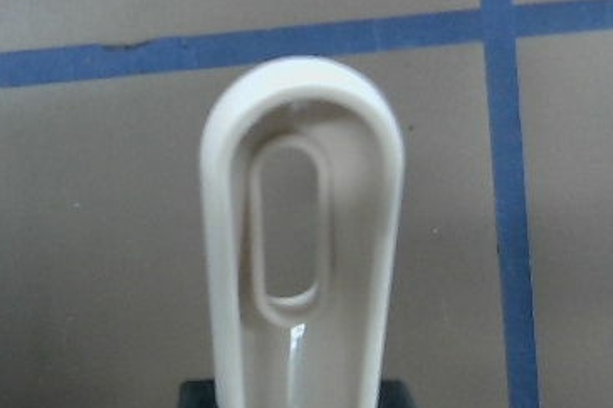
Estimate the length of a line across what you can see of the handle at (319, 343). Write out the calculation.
Actual size ≈ 3.3 cm
Edges: (214, 343), (382, 343)
Size in pixels = 382 - 214 = 168 px
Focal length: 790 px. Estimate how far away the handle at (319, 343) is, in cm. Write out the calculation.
Depth = focal length * actual size / size in pixels = 790 * 3.3 / 168 = 15.5 cm
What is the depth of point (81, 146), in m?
0.23
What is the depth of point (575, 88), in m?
0.24
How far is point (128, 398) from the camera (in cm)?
24.0
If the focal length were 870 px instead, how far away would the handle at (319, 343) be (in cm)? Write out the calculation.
Depth = focal length * actual size / size in pixels = 870 * 3.3 / 168 = 17.1 cm
